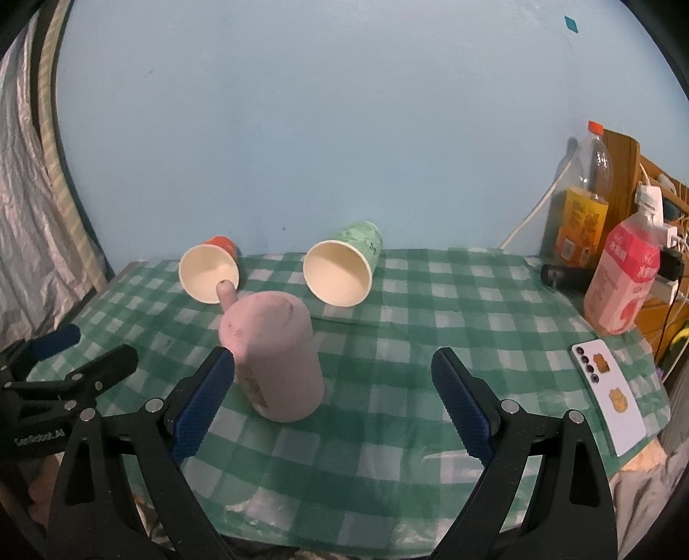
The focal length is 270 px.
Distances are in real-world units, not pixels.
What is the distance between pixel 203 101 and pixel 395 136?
310 mm

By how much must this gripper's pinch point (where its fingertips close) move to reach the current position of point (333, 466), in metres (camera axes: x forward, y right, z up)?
(0.042, -0.002, -0.108)

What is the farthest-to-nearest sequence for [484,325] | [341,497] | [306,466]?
[484,325]
[306,466]
[341,497]

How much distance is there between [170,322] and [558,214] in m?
0.657

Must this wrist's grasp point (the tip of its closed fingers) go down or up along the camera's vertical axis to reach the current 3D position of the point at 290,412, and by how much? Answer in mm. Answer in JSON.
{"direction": "down", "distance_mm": 73}

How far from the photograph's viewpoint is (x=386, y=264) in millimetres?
407

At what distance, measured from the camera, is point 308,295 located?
0.357m

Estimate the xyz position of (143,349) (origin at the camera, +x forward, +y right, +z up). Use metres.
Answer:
(0.276, -0.251, -0.090)

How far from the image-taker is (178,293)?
1.243 feet

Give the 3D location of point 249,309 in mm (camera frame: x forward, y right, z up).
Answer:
(187, -63, -21)

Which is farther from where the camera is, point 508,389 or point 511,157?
point 511,157

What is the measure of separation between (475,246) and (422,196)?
0.433ft

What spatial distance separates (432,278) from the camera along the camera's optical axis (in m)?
0.367

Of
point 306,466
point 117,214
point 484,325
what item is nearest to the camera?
point 306,466

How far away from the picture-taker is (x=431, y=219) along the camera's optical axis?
397mm

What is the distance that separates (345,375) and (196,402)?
19.1 centimetres

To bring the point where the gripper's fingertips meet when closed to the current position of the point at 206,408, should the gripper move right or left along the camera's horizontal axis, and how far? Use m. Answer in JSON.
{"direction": "left", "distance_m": 0.046}

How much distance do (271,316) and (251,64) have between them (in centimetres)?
36.8

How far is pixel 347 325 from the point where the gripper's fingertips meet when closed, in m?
0.178

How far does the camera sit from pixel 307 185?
39.0 cm

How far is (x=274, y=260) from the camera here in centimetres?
44.1

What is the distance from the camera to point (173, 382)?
238 mm

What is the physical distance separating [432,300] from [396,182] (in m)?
0.181

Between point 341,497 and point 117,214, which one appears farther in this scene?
point 117,214

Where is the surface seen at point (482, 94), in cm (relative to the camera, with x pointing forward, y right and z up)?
(26.9, 21.3, 26.8)

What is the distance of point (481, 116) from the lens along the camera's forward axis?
29.0 cm

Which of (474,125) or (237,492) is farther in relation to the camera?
(474,125)
